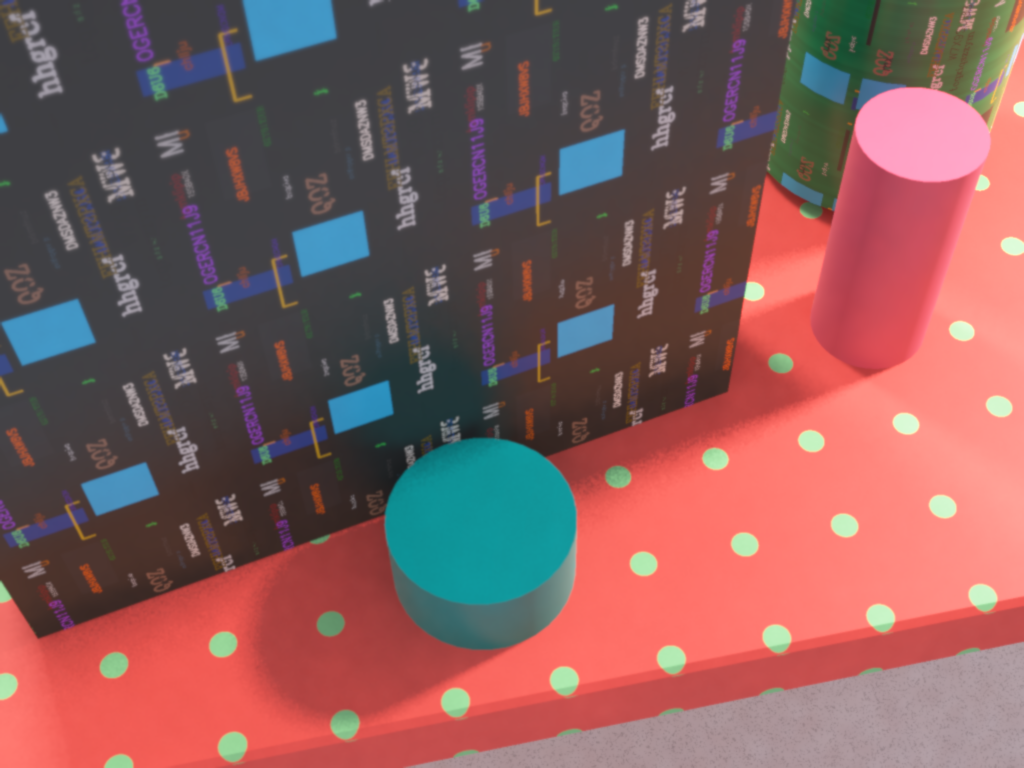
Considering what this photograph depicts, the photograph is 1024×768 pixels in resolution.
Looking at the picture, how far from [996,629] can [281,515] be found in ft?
0.675

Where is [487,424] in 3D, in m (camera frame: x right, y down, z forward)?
(-0.007, 0.011, 0.404)

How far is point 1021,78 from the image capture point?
0.524 m

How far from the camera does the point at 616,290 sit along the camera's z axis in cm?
37.9

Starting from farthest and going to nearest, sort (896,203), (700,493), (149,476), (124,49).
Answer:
(700,493), (896,203), (149,476), (124,49)

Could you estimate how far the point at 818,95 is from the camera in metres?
0.447

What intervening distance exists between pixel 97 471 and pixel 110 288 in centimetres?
6.4

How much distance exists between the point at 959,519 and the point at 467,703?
0.152m

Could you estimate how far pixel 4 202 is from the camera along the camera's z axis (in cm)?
27.8

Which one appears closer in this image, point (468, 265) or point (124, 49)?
point (124, 49)

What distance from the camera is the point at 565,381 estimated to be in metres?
0.403

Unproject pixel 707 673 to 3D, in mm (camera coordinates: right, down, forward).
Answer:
(54, 79, 394)

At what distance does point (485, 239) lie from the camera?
1.123 ft

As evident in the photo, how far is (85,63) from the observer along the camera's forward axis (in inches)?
10.27

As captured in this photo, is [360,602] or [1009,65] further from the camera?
[1009,65]

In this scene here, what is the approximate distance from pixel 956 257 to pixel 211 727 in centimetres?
27.8

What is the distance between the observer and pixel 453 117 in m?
0.307
